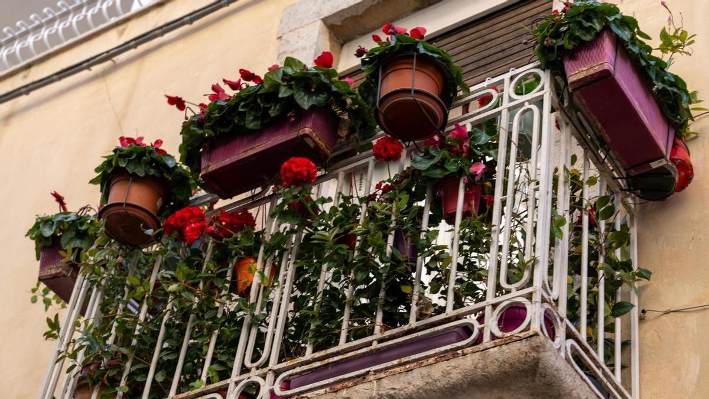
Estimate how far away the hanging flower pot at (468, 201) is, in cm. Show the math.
Edges: (452, 176), (452, 224)
Physical size: about 17.5 cm
Size in pixels = 224 - 176 = 48 px
Focal length: about 1160 px
Depth = focal length * physical size / size in pixels = 1160 * 17.5 / 48 = 422.9 cm
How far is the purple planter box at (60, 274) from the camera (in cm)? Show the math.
Edges: (41, 249), (72, 294)
Physical size: about 26.4 cm
Size in pixels = sqrt((72 - 41)^2 + (294 - 249)^2) = 55 px
Depth = focal length * physical size / size in pixels = 1160 * 26.4 / 55 = 556.8 cm
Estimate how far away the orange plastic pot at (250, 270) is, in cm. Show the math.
Edges: (234, 272), (276, 272)
Physical size: about 16.7 cm
Size in pixels = 276 - 234 = 42 px
Depth = focal length * physical size / size in pixels = 1160 * 16.7 / 42 = 461.2 cm
